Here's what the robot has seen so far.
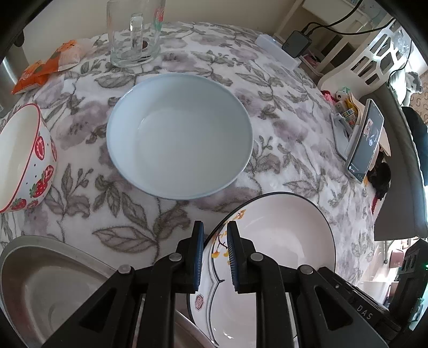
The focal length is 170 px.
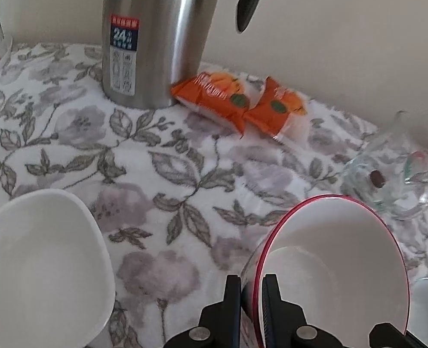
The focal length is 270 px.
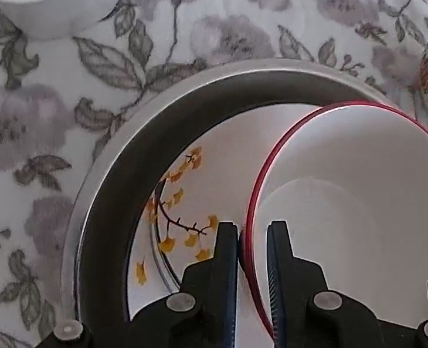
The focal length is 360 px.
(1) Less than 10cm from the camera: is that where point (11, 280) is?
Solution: no
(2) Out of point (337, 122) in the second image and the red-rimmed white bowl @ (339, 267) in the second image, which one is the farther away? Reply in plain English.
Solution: Of point (337, 122) in the second image and the red-rimmed white bowl @ (339, 267) in the second image, the more remote from the camera is point (337, 122) in the second image.
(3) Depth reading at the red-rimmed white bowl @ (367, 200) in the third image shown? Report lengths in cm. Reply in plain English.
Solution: As far as I can tell, the red-rimmed white bowl @ (367, 200) in the third image shown is 16.9cm from the camera.
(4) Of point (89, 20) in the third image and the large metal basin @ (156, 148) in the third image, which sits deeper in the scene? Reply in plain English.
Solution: Out of point (89, 20) in the third image and the large metal basin @ (156, 148) in the third image, the one further from the camera is point (89, 20) in the third image.
